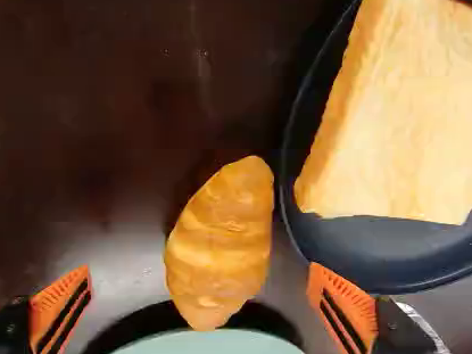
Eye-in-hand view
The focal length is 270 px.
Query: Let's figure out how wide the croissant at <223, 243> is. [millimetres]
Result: ~65 millimetres
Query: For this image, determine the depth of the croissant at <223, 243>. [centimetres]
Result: ~15.8 centimetres
